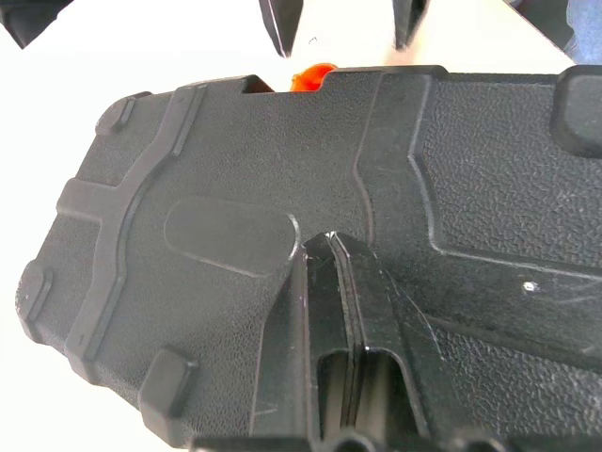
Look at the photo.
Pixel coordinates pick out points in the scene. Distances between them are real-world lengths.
- Euclidean distance pixel (374, 338) to pixel (410, 101): 7cm
- Euclidean distance pixel (329, 83) to pixel (219, 205): 6cm
- Euclidean distance pixel (39, 287) to pixel (205, 153): 11cm
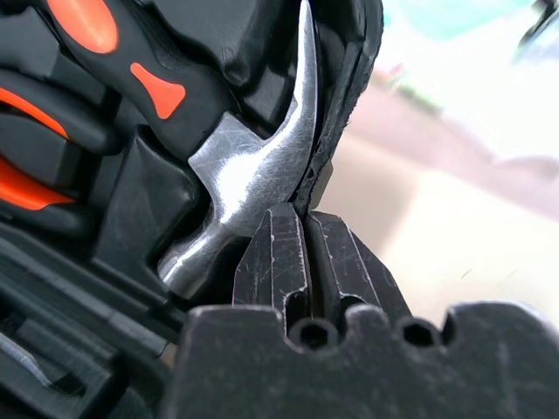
- Euclidean distance pixel (452, 244) to pixel (196, 73): 16cm
- Euclidean distance pixel (125, 206) to pixel (119, 354): 4cm
- Euclidean distance pixel (372, 188) to pixel (514, 326): 17cm
